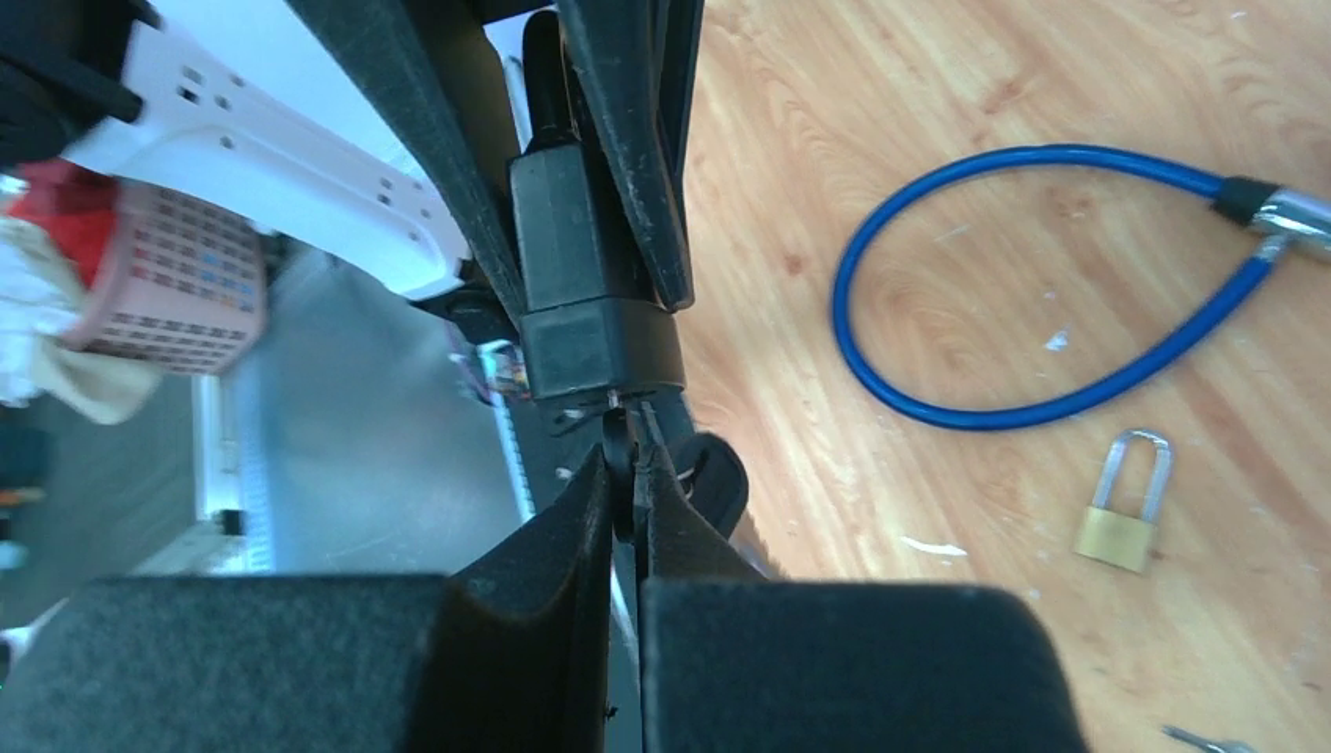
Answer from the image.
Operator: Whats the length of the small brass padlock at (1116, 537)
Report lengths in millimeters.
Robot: 73 mm
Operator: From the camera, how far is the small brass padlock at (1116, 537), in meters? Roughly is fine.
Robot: 0.34 m
